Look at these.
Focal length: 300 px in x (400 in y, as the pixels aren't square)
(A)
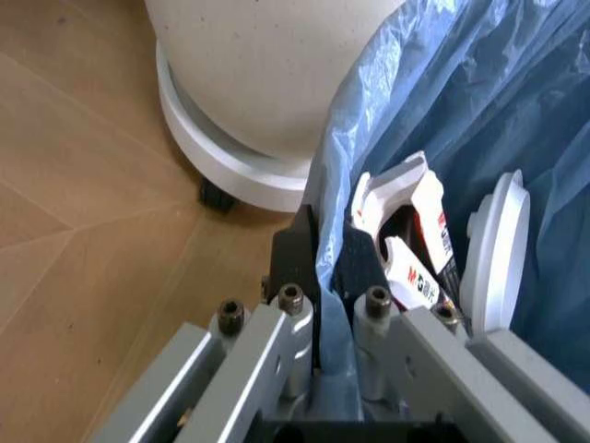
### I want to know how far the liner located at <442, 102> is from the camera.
18.4 cm.

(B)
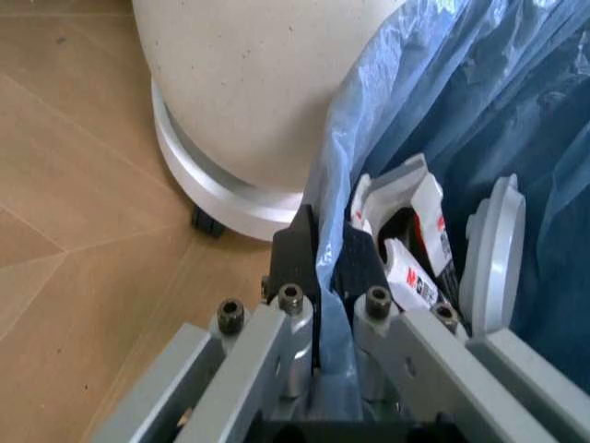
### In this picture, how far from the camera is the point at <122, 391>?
38.2 cm.

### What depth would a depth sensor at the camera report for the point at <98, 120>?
51.6 cm.

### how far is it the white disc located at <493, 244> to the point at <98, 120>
58.7 cm.

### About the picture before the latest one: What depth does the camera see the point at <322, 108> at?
30.0 cm.

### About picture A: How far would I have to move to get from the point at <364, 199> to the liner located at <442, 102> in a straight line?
8.1 cm.

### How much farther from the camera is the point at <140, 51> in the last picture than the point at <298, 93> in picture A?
30.6 cm.

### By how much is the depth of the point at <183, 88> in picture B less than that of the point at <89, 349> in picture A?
6.7 cm.

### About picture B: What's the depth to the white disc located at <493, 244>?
17.3 cm.

